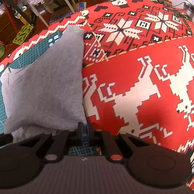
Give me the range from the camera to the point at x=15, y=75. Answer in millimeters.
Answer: ~238mm.
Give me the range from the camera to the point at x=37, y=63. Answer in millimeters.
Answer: ~223mm.
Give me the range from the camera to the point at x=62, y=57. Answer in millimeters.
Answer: ~207mm.
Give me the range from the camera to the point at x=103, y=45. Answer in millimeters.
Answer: ~219mm.
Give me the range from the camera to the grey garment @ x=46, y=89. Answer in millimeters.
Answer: ~187mm.
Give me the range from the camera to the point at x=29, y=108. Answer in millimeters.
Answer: ~178mm.
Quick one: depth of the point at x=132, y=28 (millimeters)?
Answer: ~215mm.
